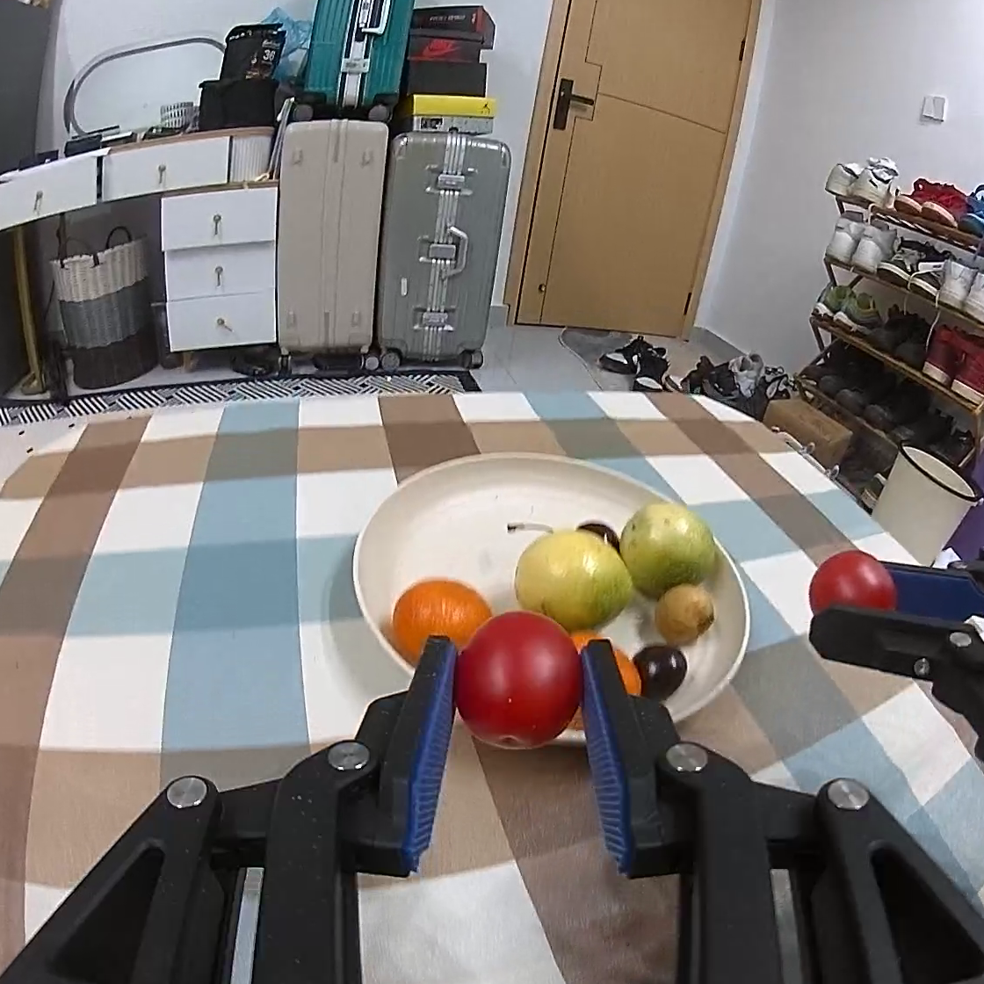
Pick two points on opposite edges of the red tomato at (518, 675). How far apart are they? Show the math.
Real size ≈ 3.1 cm
Endpoints: (518, 611), (518, 747)
Size in the image = 747 - 611 = 136 px
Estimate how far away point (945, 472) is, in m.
1.04
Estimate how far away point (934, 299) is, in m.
1.03
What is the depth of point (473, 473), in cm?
32.8
